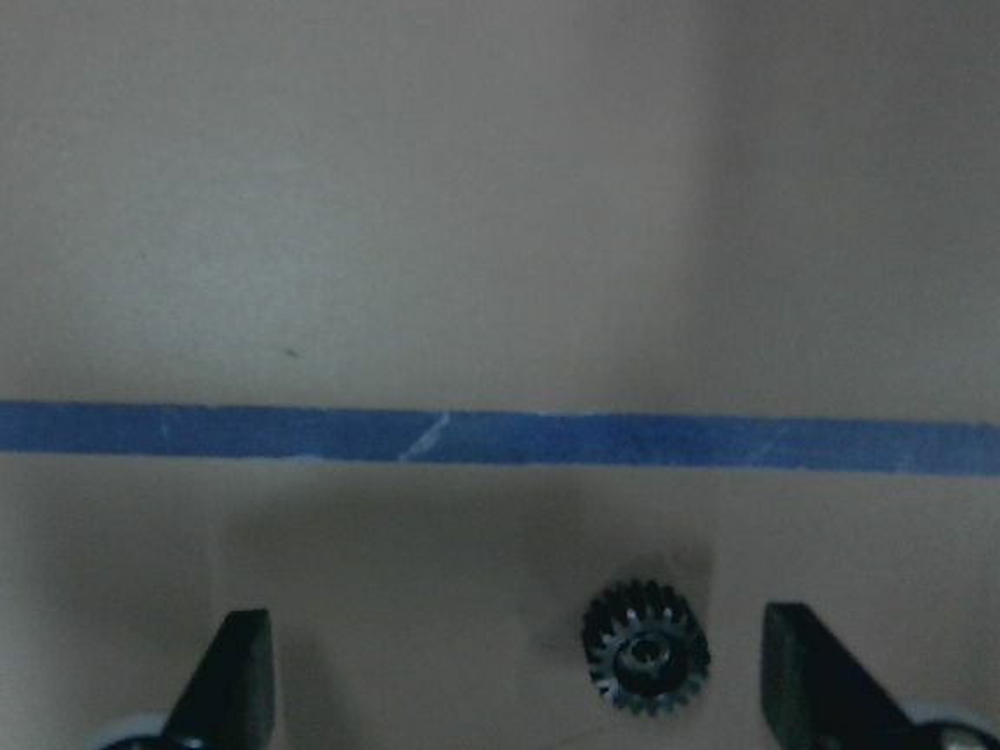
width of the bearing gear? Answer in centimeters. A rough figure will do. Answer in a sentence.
The span of the bearing gear from edge to edge is 2 cm.

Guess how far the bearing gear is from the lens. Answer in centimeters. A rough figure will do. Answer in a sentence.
The camera's distance to the bearing gear comes out to 15 cm.

